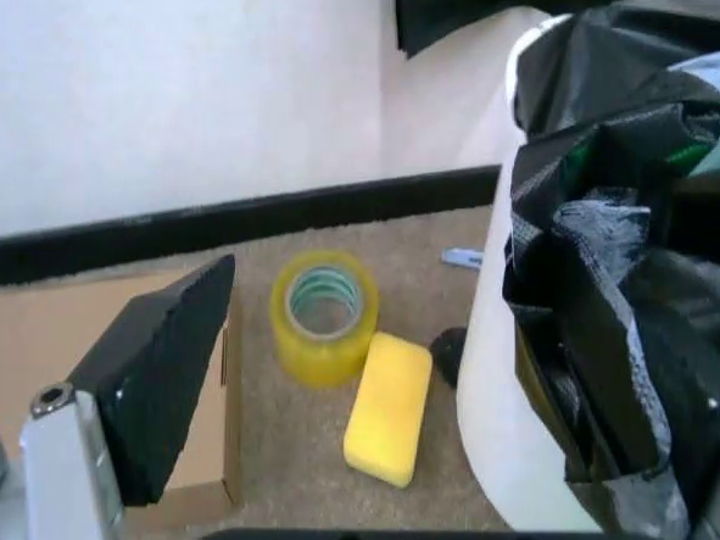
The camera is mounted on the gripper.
How far into the scene is point (196, 471), counting from the camera? Report lengths in centimetres.
Answer: From the lens, point (196, 471) is about 32.2 cm away.
How far is the yellow tape roll located at (322, 316) from me, looking through this camera? Report lengths in centimetres.
Answer: The camera sees the yellow tape roll located at (322, 316) at a depth of 48.4 cm.
Estimate depth: the yellow sponge located at (390, 407). Report lengths in centimetres.
Answer: The yellow sponge located at (390, 407) is at a depth of 39.4 cm.
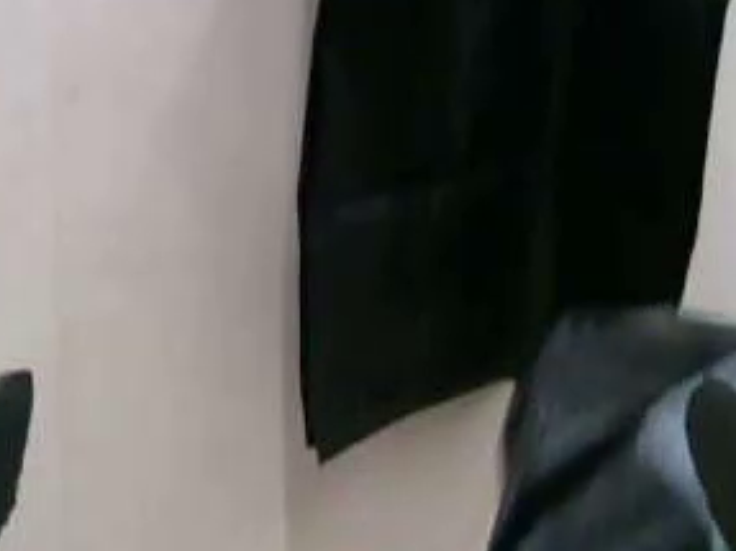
How far into the scene is point (206, 83), counting from the camera? Report lengths in centimetres.
Answer: From the lens, point (206, 83) is about 49.2 cm away.
How far is point (116, 219) from me, looking through this camera? Report lengths in centimetres.
Answer: The camera sees point (116, 219) at a depth of 49.2 cm.
Estimate depth: point (334, 183). Report lengths in centimetres.
Answer: Point (334, 183) is at a depth of 46.9 cm.
